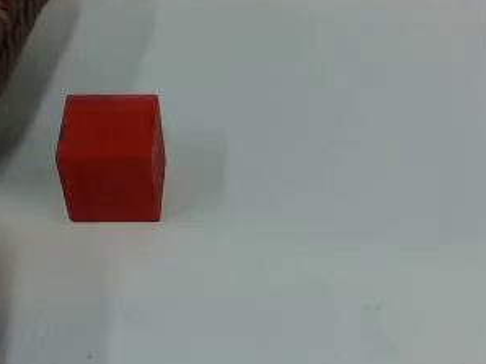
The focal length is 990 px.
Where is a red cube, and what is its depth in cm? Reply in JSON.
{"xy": [111, 137], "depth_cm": 50.2}
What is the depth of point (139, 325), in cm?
48.6
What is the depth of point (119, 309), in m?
0.493
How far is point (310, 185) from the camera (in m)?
0.540
